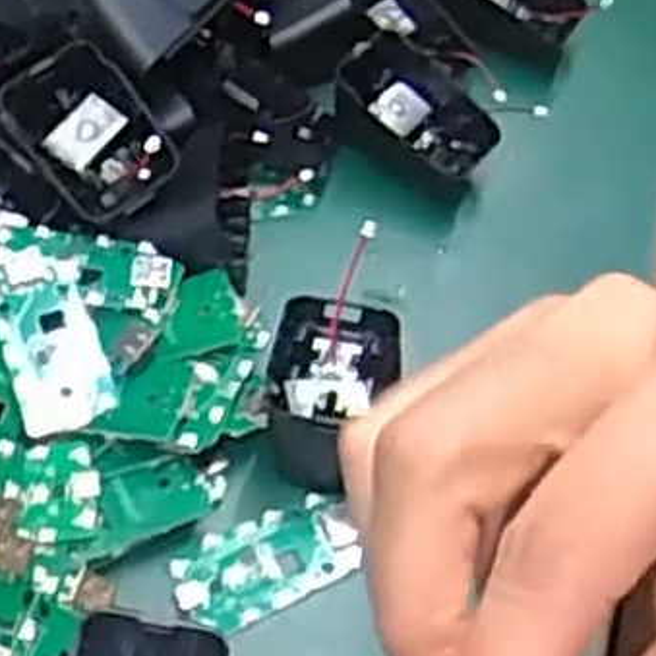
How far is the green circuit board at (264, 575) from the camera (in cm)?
40.4
